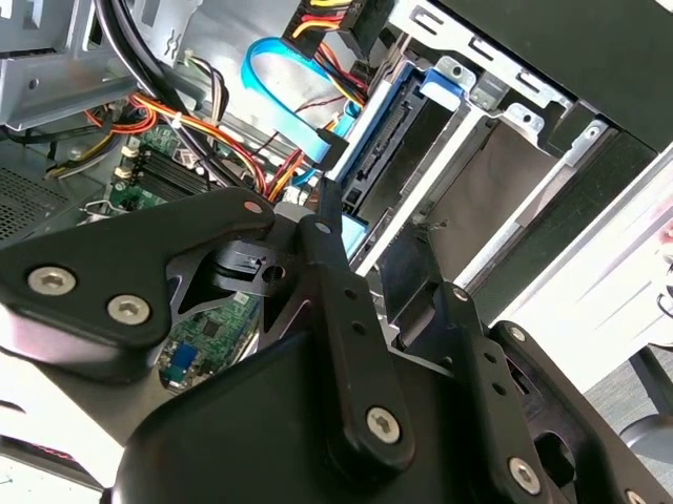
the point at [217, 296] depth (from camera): 10.9 cm
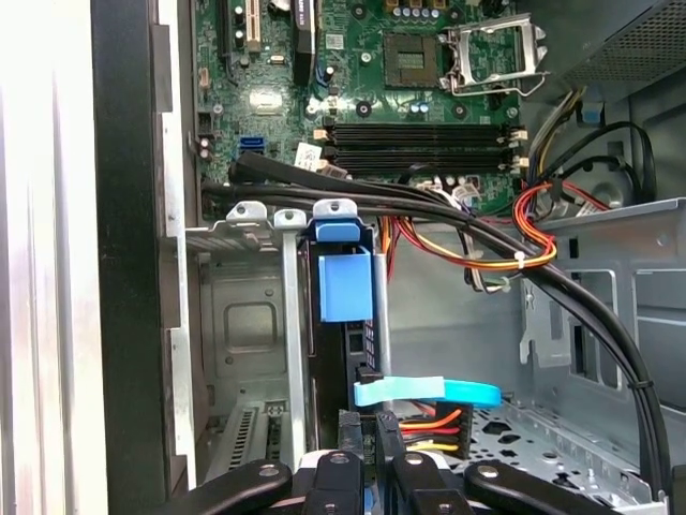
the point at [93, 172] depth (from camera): 14.0 cm
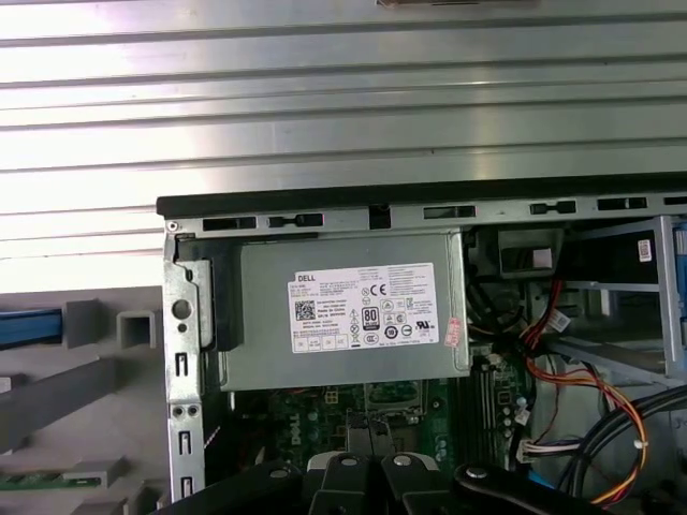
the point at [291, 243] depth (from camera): 22.2 cm
